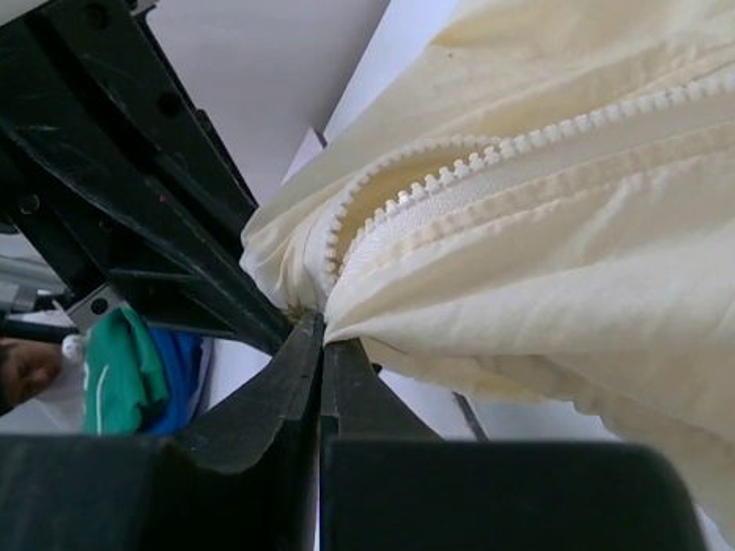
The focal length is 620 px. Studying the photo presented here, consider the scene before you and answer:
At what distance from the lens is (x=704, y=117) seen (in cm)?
13.4

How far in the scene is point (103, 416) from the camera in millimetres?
828

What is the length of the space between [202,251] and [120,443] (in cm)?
14.1

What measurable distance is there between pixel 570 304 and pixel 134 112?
0.439 ft

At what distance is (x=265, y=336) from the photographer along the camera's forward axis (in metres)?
0.169

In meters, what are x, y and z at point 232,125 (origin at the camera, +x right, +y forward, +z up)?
(-0.171, 0.769, 0.190)

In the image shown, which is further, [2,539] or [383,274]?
[383,274]

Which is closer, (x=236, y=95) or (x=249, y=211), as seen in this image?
(x=249, y=211)

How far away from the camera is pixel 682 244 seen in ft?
0.447

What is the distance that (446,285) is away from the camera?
13.6cm

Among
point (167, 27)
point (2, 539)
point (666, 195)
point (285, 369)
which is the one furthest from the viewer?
point (167, 27)

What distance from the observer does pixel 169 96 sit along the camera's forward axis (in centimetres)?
18.3

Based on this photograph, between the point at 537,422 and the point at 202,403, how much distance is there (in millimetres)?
626

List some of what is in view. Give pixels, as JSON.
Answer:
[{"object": "zipper", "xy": [590, 128]}]

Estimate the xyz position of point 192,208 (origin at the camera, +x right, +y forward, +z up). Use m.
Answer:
(-0.051, 0.178, 0.020)

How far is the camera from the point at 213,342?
91.1 centimetres

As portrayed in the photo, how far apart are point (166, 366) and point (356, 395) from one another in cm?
79.3

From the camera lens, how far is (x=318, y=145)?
0.753m
